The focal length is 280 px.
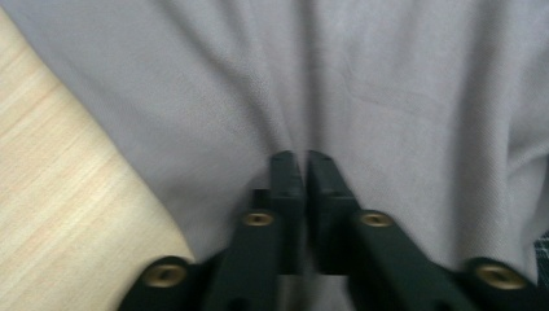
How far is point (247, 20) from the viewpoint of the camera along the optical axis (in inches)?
5.06

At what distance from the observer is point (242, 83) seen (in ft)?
0.38

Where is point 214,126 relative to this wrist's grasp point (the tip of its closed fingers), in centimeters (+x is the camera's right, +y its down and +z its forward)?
(-2.9, -0.7, 0.4)

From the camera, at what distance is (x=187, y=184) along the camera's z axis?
0.324 ft

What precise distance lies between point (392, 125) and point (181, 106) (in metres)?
0.09

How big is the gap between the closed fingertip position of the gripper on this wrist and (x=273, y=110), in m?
0.01

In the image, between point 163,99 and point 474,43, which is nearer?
point 163,99

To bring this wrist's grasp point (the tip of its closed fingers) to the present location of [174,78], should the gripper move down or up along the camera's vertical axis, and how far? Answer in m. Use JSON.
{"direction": "up", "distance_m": 0.028}

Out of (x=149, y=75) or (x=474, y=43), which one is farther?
(x=474, y=43)

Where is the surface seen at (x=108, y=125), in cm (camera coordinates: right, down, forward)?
(-6.3, -1.2, 10.5)

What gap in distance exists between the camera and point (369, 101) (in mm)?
125

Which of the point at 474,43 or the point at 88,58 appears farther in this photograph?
the point at 474,43

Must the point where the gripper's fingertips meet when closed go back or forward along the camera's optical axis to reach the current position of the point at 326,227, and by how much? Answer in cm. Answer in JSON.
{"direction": "back", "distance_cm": 3.0}

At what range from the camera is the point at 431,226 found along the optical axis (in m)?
0.11

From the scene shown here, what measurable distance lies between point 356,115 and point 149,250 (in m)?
0.10

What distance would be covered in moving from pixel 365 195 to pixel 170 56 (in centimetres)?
10.1

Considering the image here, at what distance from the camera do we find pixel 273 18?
13.5 cm

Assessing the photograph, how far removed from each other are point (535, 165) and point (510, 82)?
39 mm

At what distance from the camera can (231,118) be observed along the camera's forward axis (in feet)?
0.37

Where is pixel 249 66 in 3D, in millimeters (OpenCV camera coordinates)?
(-11, -37, 118)

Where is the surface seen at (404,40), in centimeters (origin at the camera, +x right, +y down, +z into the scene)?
(6.5, -5.7, 13.9)

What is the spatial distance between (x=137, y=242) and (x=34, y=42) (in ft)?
0.32

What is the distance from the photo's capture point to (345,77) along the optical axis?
12.5cm

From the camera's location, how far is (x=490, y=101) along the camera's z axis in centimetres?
12.4

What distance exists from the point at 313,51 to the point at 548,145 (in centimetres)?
11.0
